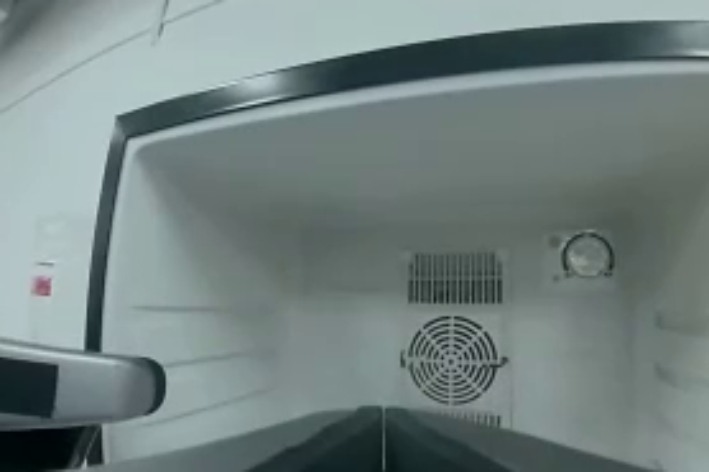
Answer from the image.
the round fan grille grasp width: 8.0 centimeters
